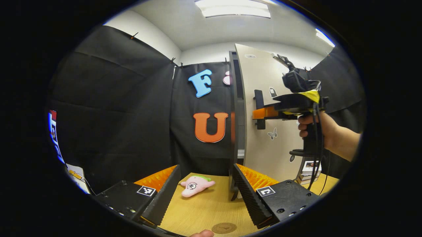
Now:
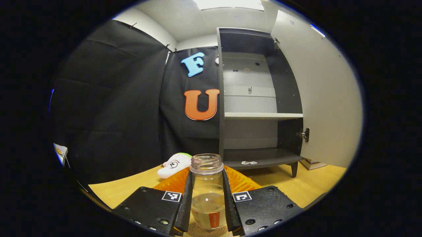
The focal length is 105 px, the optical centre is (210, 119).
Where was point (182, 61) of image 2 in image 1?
[189, 79]
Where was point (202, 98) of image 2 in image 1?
[211, 122]
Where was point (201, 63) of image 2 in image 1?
[209, 82]
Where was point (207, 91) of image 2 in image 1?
[215, 114]
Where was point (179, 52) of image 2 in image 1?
[186, 67]
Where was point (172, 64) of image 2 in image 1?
[179, 81]
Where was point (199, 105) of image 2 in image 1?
[208, 128]
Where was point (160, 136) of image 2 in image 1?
[172, 155]
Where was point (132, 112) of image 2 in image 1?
[144, 136]
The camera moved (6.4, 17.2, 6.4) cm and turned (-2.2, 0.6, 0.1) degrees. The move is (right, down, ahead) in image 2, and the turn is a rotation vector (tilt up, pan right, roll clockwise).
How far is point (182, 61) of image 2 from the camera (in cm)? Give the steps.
Same point in image 1: (189, 79)
Lens distortion: too large to triangulate
Estimated depth ≈ 89.8 cm
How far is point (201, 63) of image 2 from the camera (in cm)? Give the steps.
Same point in image 1: (209, 82)
Lens distortion: too large to triangulate
Estimated depth ≈ 86.9 cm
